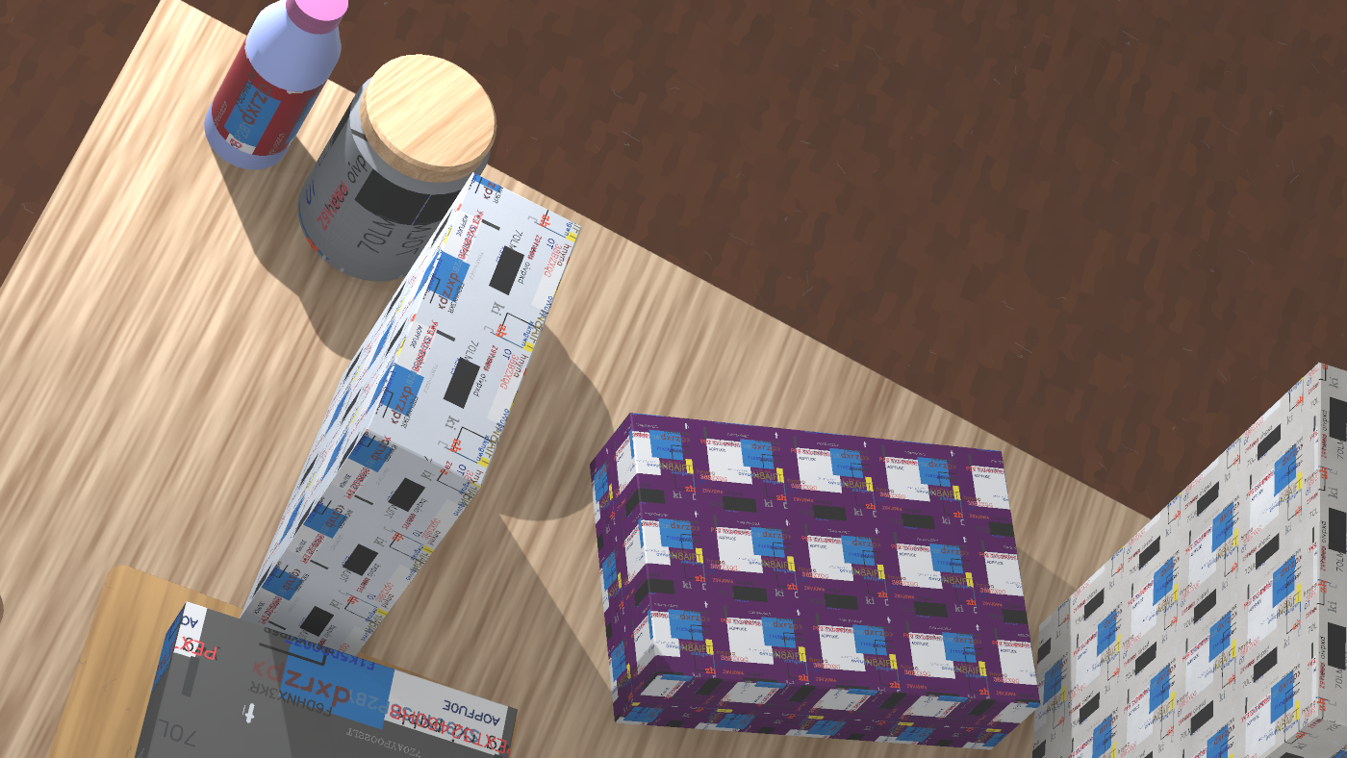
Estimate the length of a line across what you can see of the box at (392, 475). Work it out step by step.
Physical span ≈ 25.3 cm
Edges: (321, 644), (512, 192)
Span in pixels = √((512 - 321)² + (644 - 192)²) = 491 px
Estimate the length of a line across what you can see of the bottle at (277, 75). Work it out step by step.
Physical span ≈ 4.7 cm
Edges: (238, 54), (317, 97)
Span in pixels = √((317 - 238)² + (97 - 54)²) = 90 px
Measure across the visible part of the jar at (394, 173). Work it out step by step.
Physical span ≈ 13.1 cm
Edges: (337, 268), (458, 67)
Span in pixels = √((458 - 337)² + (268 - 67)²) = 235 px
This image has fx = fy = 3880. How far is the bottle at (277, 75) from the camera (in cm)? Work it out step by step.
Distance from the camera = focal length × physical span / span in pixels = 3880 × 4.7 / 90 = 202.6 cm
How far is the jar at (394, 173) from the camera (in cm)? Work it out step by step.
Distance from the camera = focal length × physical span / span in pixels = 3880 × 13.1 / 235 = 216.3 cm
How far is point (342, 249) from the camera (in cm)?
207.4
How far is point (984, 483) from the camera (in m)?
2.114
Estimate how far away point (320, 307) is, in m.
2.080
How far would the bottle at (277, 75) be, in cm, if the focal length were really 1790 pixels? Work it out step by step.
Distance from the camera = focal length × physical span / span in pixels = 1790 × 4.7 / 90 = 93.5 cm
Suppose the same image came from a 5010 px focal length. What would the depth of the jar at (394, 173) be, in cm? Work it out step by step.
Distance from the camera = focal length × physical span / span in pixels = 5010 × 13.1 / 235 = 279.3 cm
